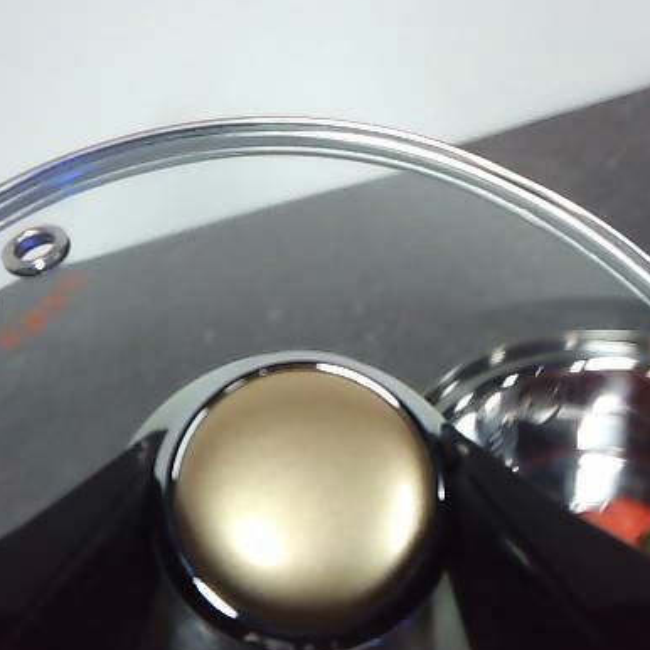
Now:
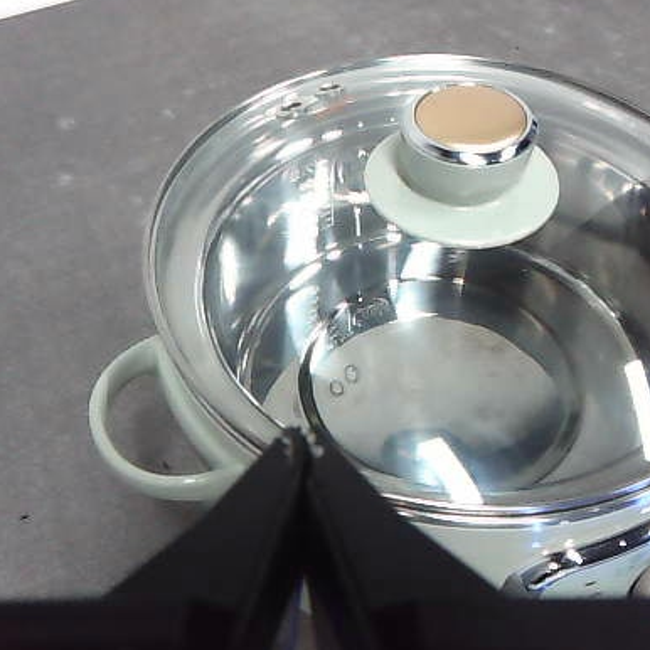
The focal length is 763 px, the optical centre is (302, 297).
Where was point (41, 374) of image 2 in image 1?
hidden
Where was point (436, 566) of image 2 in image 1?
on the gripper
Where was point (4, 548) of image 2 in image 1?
out of view
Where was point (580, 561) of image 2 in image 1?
out of view
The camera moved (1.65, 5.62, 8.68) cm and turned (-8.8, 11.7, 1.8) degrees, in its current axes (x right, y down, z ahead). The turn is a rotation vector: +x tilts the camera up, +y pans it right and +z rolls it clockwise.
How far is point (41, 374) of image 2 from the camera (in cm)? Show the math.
Match in image 1: hidden, so can't triangulate
Depth by eye: about 44.8 cm
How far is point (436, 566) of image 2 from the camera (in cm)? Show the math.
Match in image 1: it moves with the camera, so can't triangulate
Depth by eye: about 8.4 cm
